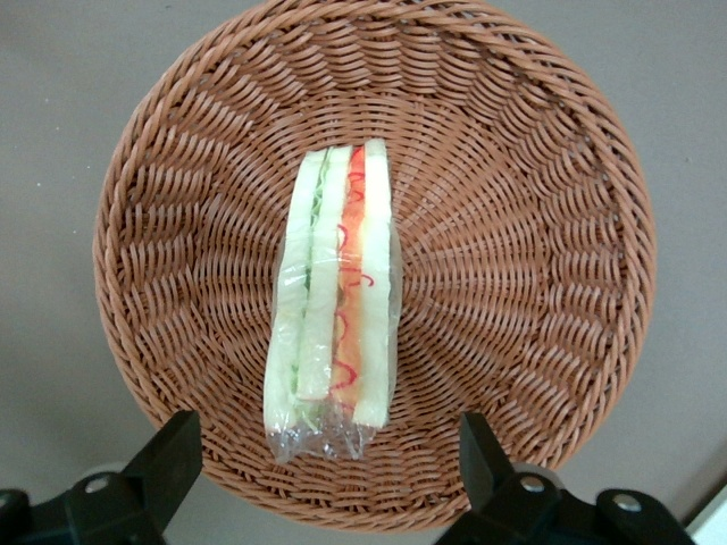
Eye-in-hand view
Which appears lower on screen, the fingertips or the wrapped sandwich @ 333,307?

the fingertips

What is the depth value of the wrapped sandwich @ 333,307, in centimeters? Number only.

18.1

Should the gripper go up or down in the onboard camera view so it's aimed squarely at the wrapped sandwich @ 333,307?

up

